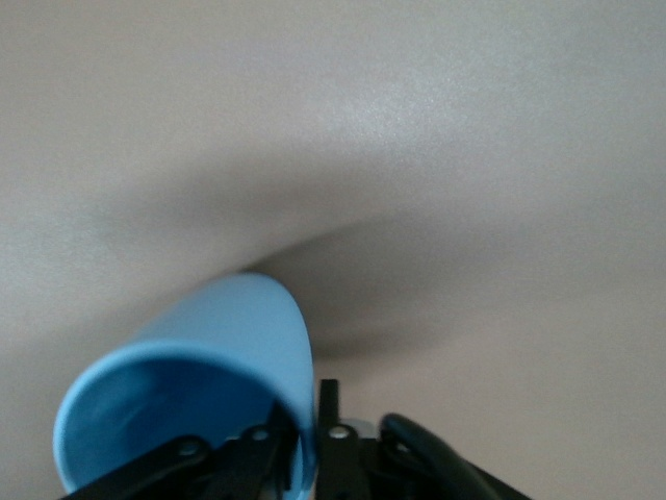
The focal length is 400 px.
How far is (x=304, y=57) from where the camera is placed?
19.3 centimetres

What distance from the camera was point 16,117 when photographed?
0.660 ft

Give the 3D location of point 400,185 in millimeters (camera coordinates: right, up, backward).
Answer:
(33, 34, -206)

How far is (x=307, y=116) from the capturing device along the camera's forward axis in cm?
19.9

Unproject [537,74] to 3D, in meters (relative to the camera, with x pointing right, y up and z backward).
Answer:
(0.098, 0.086, -0.194)

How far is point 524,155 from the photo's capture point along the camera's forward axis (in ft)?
0.66

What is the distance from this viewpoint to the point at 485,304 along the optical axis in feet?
0.72

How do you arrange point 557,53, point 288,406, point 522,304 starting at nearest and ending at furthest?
point 288,406
point 557,53
point 522,304

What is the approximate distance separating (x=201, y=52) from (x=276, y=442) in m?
0.18

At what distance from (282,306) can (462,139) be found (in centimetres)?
12.1

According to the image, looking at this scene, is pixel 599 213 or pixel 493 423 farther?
pixel 493 423

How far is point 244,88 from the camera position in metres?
0.20

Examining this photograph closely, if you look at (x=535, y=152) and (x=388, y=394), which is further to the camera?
(x=388, y=394)

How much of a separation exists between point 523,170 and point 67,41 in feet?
0.77

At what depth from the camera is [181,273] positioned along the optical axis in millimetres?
218

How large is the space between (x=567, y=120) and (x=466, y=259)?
0.277 feet

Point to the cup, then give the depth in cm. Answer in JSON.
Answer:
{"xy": [199, 386], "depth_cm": 19.2}

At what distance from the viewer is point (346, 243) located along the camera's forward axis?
213 millimetres
